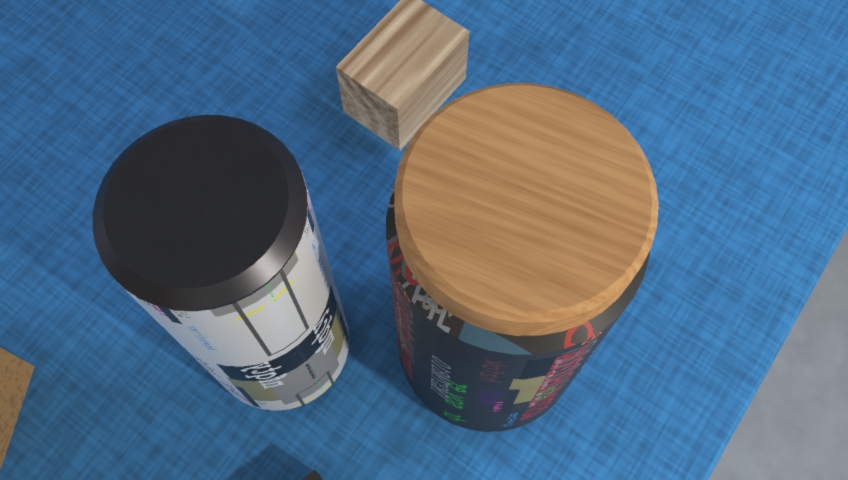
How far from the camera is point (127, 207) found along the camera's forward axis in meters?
0.204

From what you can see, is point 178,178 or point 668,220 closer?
point 178,178

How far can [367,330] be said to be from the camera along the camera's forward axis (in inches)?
13.04

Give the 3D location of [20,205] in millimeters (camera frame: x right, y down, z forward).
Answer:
(-169, -14, 352)

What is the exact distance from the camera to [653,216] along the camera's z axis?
0.198 meters

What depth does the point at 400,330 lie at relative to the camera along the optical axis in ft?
0.864

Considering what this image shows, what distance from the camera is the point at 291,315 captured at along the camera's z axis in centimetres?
23.0

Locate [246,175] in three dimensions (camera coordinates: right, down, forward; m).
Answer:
(-0.044, -0.016, 0.207)

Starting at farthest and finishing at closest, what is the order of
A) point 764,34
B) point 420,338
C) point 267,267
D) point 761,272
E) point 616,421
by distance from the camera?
1. point 764,34
2. point 761,272
3. point 616,421
4. point 420,338
5. point 267,267

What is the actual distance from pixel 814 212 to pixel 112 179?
0.279m

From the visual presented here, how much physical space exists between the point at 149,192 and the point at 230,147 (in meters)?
0.022

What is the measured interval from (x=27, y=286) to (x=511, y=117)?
22.9 centimetres

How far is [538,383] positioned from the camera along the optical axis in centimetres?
23.9

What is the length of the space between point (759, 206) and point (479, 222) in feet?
0.658

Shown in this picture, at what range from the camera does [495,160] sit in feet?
0.665

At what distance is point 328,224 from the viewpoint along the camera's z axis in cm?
34.8

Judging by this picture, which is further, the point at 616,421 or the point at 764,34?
the point at 764,34

